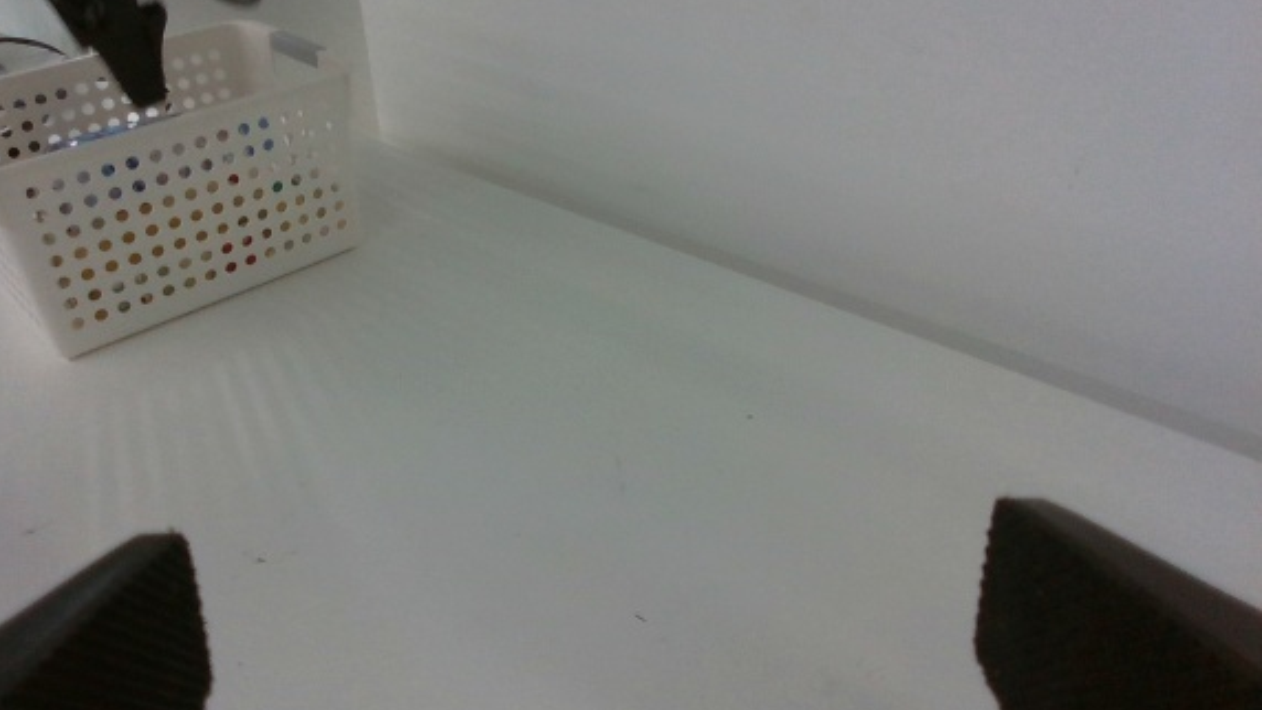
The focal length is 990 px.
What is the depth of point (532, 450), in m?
0.558
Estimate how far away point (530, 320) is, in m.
0.666
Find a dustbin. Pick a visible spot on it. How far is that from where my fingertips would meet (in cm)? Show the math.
Where the fingertips would meet: pixel (601, 620), depth ≈ 11.9 cm
Dustbin: pixel (162, 214), depth ≈ 66.7 cm
Forward = object depth - fingertip depth = 66.7 - 11.9 = 54.8 cm
Right of the fingertips ≈ -25.9 cm
Down from the fingertips ≈ -12.3 cm
Distance = √(forward² + right² + down²) = √(54.8² + (-25.9)² + (-12.3)²) = 61.8 cm
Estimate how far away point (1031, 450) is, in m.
0.554
